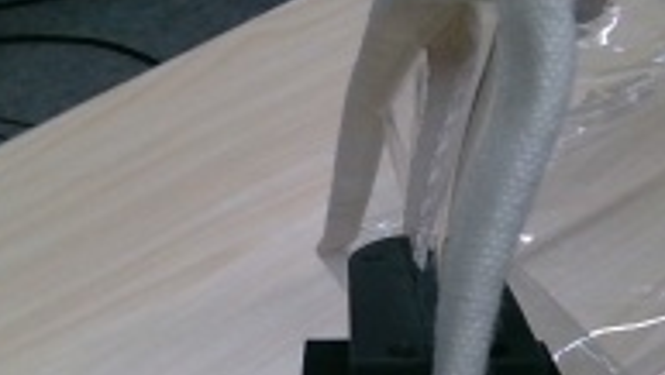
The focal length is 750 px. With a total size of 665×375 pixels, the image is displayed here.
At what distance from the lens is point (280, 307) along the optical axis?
291 mm

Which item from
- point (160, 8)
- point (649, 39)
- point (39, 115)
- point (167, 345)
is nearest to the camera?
point (167, 345)

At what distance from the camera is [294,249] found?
30.7cm

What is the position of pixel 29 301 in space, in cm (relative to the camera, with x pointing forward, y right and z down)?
(30.2, -12.2, 4.6)

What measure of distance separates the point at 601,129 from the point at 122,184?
213 mm

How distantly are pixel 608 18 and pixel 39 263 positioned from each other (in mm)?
288

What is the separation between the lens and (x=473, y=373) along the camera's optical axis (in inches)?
3.02

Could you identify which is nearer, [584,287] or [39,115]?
[584,287]

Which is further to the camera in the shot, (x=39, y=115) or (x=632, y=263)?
(x=39, y=115)

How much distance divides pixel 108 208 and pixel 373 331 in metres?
0.256

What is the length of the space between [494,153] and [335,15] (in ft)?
1.068

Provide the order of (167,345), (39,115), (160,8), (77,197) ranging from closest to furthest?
(167,345) → (77,197) → (39,115) → (160,8)

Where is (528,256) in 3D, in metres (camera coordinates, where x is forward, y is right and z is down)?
(0.296, 0.078, 0.028)

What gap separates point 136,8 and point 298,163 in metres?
1.147

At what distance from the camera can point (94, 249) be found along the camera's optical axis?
12.40 inches

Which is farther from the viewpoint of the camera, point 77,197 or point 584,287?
point 77,197

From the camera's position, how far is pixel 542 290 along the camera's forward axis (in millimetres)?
286

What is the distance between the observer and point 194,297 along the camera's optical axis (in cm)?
29.7

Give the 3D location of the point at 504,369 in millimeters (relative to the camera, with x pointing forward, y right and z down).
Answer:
(83, 20, 21)

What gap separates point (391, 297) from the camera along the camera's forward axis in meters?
0.106

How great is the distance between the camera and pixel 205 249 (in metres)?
0.311

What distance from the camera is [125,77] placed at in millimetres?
1288

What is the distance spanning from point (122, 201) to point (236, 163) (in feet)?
0.170
